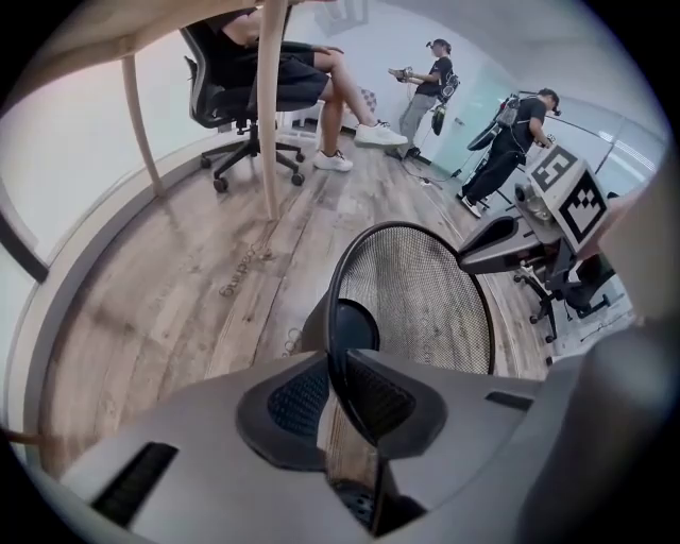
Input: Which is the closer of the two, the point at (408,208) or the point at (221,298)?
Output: The point at (221,298).
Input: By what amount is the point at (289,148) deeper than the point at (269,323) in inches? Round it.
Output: Approximately 20 in.
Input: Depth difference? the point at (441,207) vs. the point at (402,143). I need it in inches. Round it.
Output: Approximately 21 in.
